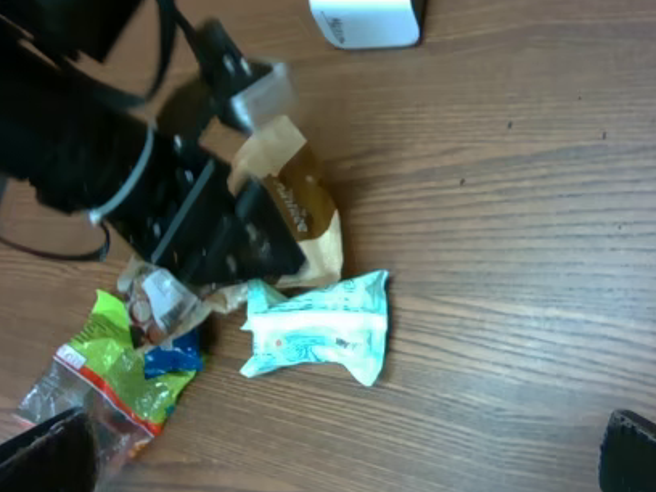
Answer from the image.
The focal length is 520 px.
- Checking: how far is the teal packet at [320, 328] from the green packet at [111, 369]? [centimetres]
- 20.8 cm
- In terms of depth, which comes first from the camera: the teal packet at [320, 328] or the spot at [87, 192]?
- The spot at [87, 192]
- The green packet at [111, 369] is less than 80 cm from camera, true? Write 1 for yes and 0 for no.
- 1
- In terms of distance to the camera, which is greater: the spot at [467, 365] or the spot at [87, 92]?
- The spot at [467, 365]
- how far away is the white scanner at [367, 0] from the camera in this shot
[centimetres]
- 41.1 cm
- How far away does the spot at [258, 159] sit from the point where this was shot? [centimetres]
- 40.4 cm
